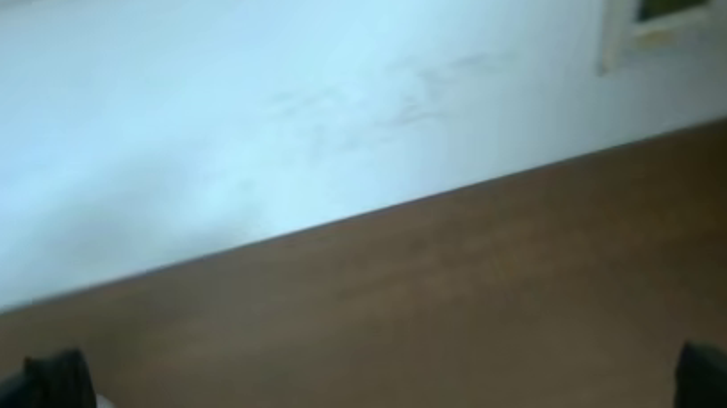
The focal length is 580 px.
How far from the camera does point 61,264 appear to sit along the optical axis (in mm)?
701

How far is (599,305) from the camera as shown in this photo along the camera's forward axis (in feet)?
1.956

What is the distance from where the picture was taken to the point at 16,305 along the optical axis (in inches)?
28.91

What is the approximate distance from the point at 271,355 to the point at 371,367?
110 millimetres

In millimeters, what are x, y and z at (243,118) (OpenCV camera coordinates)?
(-124, -88, 591)

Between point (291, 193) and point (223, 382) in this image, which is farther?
point (291, 193)

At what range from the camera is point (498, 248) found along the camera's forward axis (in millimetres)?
661

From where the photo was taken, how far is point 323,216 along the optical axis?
72.4 cm

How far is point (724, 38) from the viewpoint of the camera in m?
0.630

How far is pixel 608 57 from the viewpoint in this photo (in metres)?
0.612

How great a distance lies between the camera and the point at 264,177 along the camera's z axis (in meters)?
0.656

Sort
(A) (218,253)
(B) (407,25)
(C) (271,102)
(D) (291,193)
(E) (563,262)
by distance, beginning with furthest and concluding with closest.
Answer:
(A) (218,253), (D) (291,193), (E) (563,262), (C) (271,102), (B) (407,25)

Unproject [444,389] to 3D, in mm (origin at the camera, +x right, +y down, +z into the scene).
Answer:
(78, 179, 572)

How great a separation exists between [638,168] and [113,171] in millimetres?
607

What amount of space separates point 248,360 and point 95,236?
0.234m

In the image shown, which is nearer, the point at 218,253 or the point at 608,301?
the point at 608,301

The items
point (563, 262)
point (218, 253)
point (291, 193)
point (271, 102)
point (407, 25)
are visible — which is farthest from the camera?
point (218, 253)

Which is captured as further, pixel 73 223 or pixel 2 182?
pixel 73 223

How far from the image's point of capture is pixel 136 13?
48.8 centimetres

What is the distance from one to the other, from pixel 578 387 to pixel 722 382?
0.511 meters

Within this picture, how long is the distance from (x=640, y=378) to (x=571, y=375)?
0.062 meters

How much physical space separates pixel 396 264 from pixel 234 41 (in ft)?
1.005

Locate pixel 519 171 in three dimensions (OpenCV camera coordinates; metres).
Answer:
(0.197, -0.041, 0.728)
